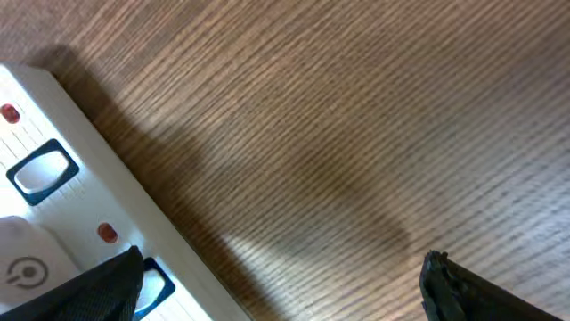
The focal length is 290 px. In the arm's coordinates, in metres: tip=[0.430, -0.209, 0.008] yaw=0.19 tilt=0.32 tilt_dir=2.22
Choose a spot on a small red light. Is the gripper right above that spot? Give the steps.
Small red light: at (14, 119)
Going straight down, the gripper lands at: (288, 242)
Offset right in the picture ≈ -0.096 m
Offset up in the picture ≈ 0.047 m
Picture right, in the arm's axes = (cos(yaw), sin(yaw)) = (cos(0.19), sin(0.19)) = (0.982, 0.189)
Picture up, in the arm's axes = (-sin(yaw), cos(yaw)) = (-0.189, 0.982)
Move = offset right × picture right + offset up × picture up = -0.096 × (0.982, 0.189) + 0.047 × (-0.189, 0.982) = (-0.103, 0.028) m
Goal = tip + move = (0.430, -0.209) + (-0.103, 0.028) = (0.327, -0.181) m
Distance to move = √((-0.103)² + 0.028²) = 0.107 m
Lined up (within 0.02 m)? 0.107 ≥ 0.02, so no
